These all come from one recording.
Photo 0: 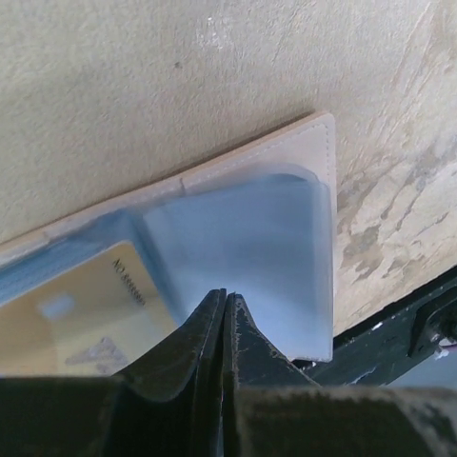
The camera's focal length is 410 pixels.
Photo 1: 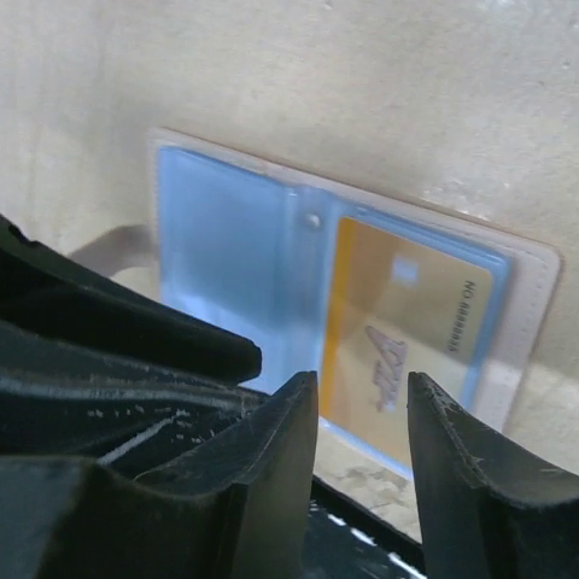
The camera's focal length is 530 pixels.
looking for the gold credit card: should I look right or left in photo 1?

right

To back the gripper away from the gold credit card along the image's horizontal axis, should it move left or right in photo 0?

right

